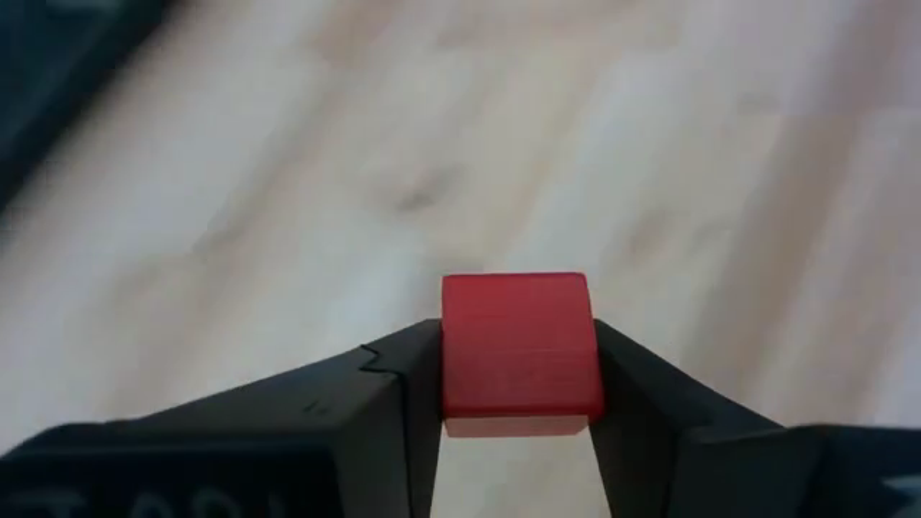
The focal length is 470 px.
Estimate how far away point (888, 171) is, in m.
0.229
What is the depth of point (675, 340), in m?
0.213
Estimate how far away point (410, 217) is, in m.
0.230
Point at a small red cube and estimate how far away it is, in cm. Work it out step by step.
Pixel: (523, 389)
Opposite edges: (444, 356), (596, 352)
Apparent size = √((596 - 444)² + (356 - 352)²) = 152 px
True size ≈ 2.9 cm
Depth = focal length × true size / apparent size = 470 × 2.9 / 152 = 9.0 cm
